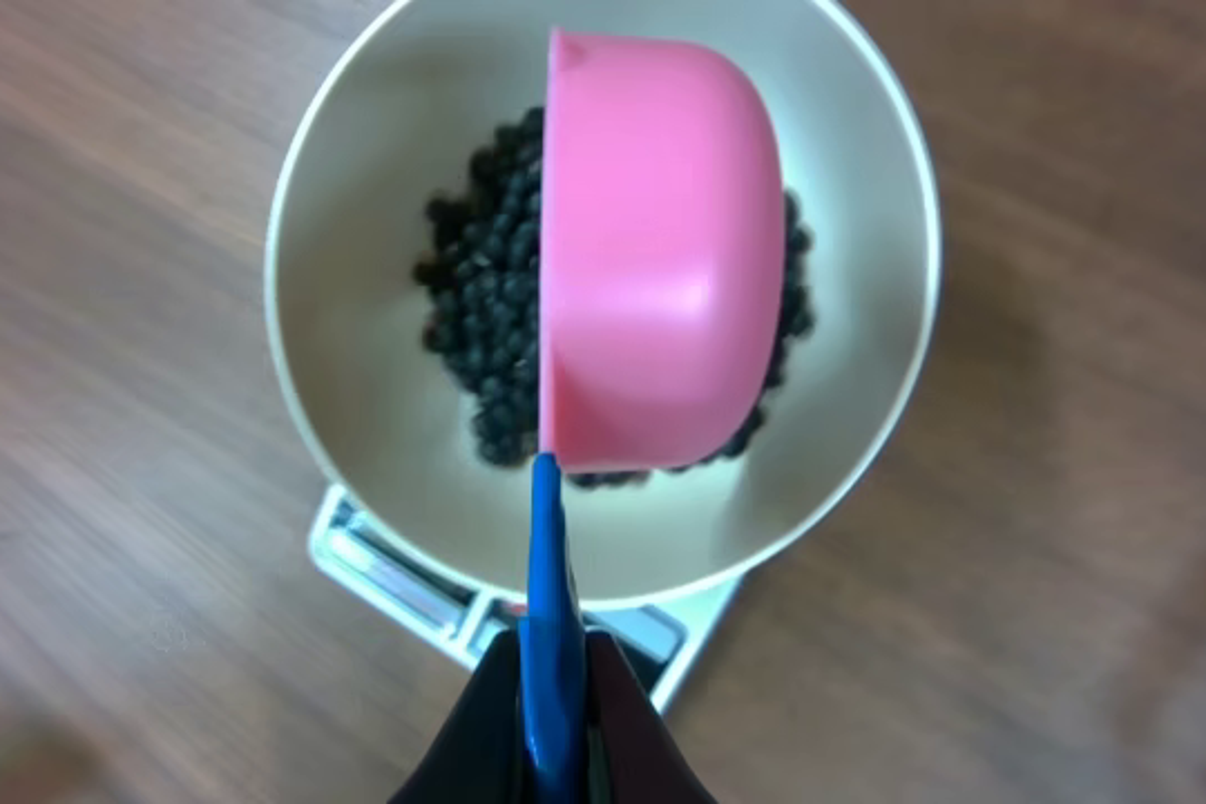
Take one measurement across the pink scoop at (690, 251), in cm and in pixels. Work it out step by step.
Physical size: about 4.0 cm
Endpoints: (541, 251), (782, 251)
Size in pixels = 782 - 541 = 241 px
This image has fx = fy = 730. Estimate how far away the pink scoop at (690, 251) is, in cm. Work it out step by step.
Distance = focal length * physical size / size in pixels = 730 * 4.0 / 241 = 12.1 cm
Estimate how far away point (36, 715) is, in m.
0.36
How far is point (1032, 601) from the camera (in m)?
0.24
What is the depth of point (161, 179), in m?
0.33
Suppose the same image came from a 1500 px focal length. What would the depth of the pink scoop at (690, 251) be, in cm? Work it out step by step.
Distance = focal length * physical size / size in pixels = 1500 * 4.0 / 241 = 24.9 cm
